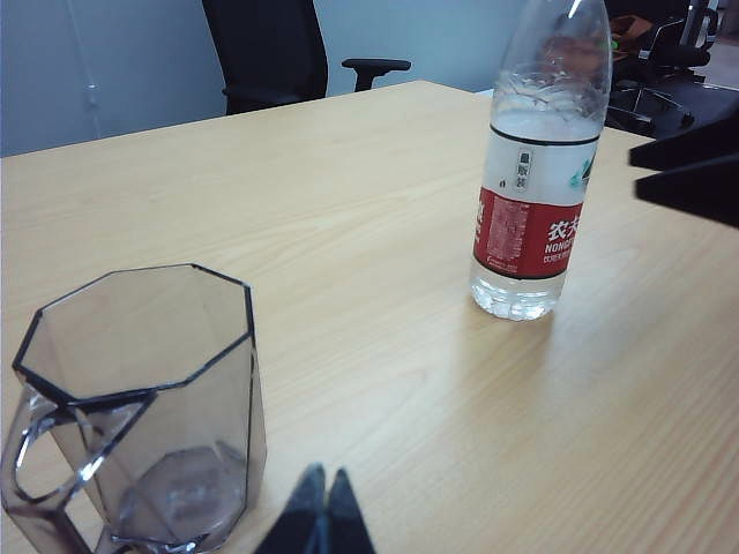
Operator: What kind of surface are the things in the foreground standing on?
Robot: They are standing on a light wood-grain table.
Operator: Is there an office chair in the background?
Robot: Yes, there is a black office chair behind the table.
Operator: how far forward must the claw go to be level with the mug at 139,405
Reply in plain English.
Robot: 55 millimeters or so.
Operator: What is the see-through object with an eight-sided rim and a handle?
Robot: A clear, empty mug
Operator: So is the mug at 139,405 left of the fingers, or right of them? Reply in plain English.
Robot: For the mug at 139,405, it's left.
